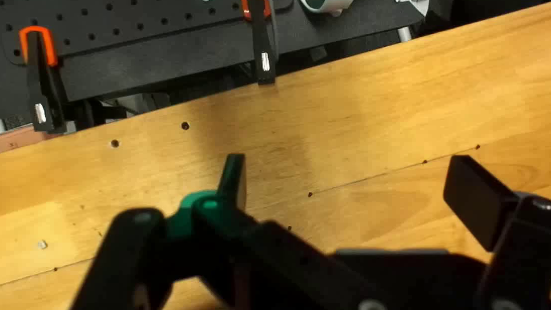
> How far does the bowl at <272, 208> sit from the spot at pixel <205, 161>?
I can't find the bowl in this picture.
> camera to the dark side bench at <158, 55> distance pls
44 cm
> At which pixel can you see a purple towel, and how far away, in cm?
The camera can't see the purple towel from here.
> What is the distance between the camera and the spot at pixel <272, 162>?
44 cm
